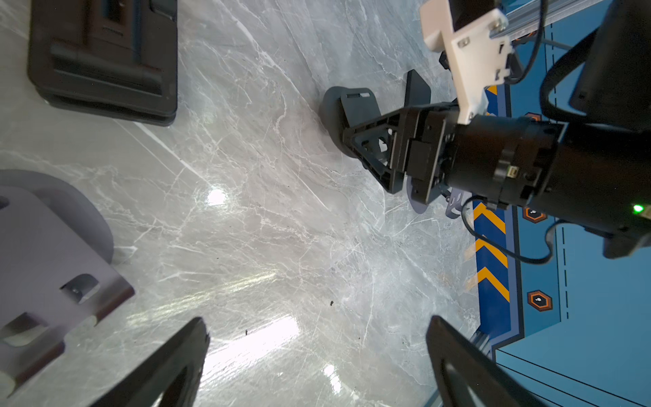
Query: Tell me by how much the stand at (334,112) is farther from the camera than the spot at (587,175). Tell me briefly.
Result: Estimated 10.9 centimetres.
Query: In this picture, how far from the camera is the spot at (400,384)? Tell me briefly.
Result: About 35.6 centimetres from the camera.
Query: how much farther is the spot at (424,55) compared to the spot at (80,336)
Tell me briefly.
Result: Depth difference is 28.9 centimetres.
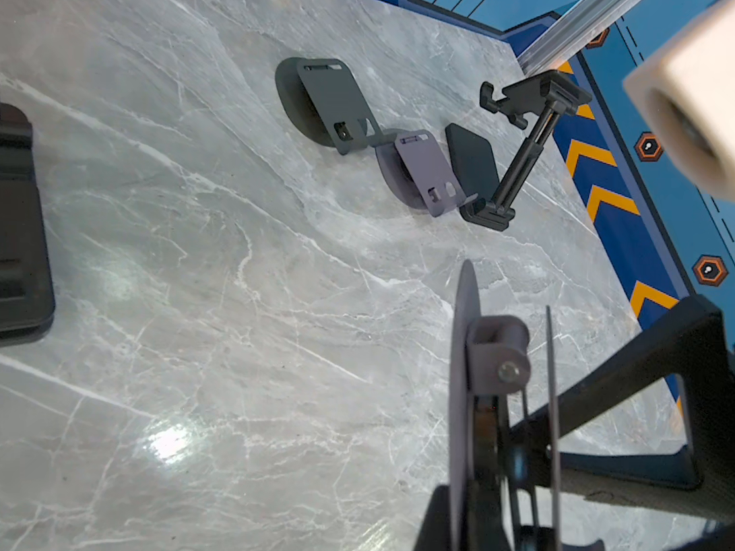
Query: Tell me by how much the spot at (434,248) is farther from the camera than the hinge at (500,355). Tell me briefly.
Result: Estimated 31.9 centimetres.
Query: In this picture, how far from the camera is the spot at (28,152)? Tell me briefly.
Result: About 25.4 centimetres from the camera.
